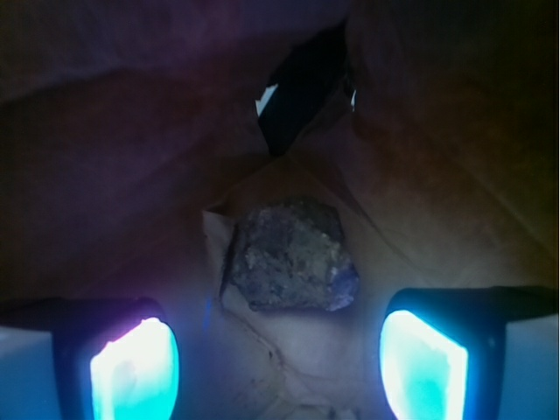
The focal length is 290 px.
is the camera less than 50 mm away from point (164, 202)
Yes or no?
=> no
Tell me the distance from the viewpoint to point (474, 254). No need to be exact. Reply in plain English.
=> Point (474, 254) appears at a camera distance of 90 mm.
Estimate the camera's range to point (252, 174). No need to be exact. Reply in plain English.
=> Along the camera's viewing axis, point (252, 174) is 113 mm out.
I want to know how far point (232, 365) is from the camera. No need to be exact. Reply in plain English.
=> Looking through the camera, point (232, 365) is about 85 mm away.
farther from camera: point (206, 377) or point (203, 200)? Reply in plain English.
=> Given point (206, 377) and point (203, 200), the farther one from the lens is point (203, 200).
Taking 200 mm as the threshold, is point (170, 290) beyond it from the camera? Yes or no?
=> no
